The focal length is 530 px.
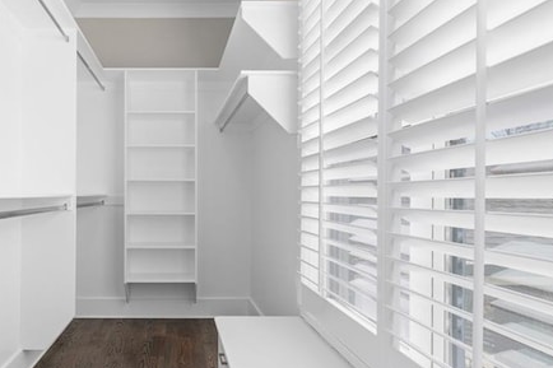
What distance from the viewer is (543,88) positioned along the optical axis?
2.65 feet

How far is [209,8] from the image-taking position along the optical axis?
466 centimetres

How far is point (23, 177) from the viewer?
9.54 feet

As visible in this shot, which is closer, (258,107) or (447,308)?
(447,308)

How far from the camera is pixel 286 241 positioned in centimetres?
310

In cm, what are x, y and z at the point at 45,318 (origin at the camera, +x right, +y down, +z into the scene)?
(-133, 78, 290)

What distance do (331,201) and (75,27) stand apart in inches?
76.4

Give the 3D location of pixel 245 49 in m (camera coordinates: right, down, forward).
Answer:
(-0.19, -0.79, 3.13)

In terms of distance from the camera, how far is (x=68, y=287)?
9.72 ft

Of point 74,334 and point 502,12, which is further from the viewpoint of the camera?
point 74,334

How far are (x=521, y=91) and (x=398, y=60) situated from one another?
53cm

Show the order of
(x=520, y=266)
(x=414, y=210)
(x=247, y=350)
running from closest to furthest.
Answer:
(x=520, y=266) < (x=414, y=210) < (x=247, y=350)

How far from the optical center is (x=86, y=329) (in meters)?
3.97

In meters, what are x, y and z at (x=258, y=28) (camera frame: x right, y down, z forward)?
(-0.09, -0.70, 2.43)

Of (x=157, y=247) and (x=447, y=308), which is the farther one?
(x=157, y=247)

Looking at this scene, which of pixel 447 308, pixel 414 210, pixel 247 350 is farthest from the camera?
pixel 247 350

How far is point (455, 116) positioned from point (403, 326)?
0.65 m

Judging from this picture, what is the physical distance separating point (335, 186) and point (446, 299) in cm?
64

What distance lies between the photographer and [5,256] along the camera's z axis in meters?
2.72

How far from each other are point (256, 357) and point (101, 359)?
185cm

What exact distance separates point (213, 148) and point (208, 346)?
5.76 feet

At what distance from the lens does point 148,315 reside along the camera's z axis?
442 centimetres

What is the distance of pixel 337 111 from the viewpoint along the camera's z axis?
1.82 meters
